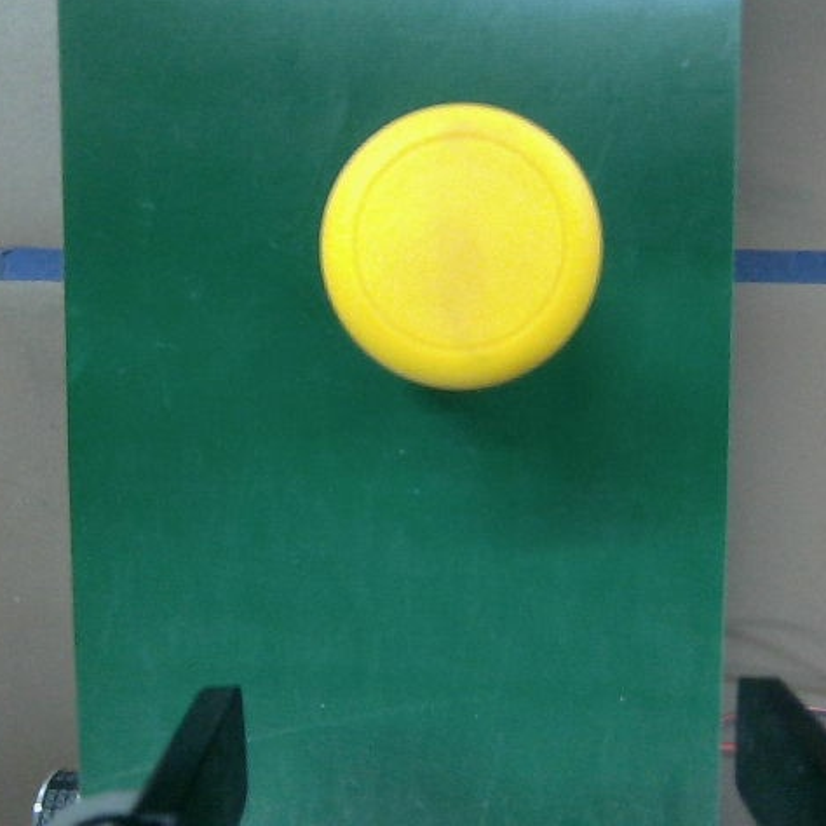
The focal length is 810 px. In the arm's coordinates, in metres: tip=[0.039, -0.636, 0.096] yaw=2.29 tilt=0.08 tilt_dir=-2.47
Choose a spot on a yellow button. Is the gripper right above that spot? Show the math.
Yellow button: at (460, 246)
Going straight down, the gripper lands at: (476, 655)
Gap right in the image ≈ -0.004 m
Gap up in the image ≈ 0.086 m
Image right, in the arm's axes = (cos(yaw), sin(yaw)) = (cos(2.29), sin(2.29)) = (-0.659, 0.752)
Image up, in the arm's axes = (-sin(yaw), cos(yaw)) = (-0.752, -0.659)
Move = gap right × image right + gap up × image up = -0.004 × (-0.659, 0.752) + 0.086 × (-0.752, -0.659) = (-0.062, -0.060) m
New position = tip + move = (0.039, -0.636) + (-0.062, -0.060) = (-0.023, -0.696) m
Distance to move = √((-0.062)² + (-0.060)²) = 0.086 m
Lined up (within 0.02 m)? 0.086 ≥ 0.02, so no
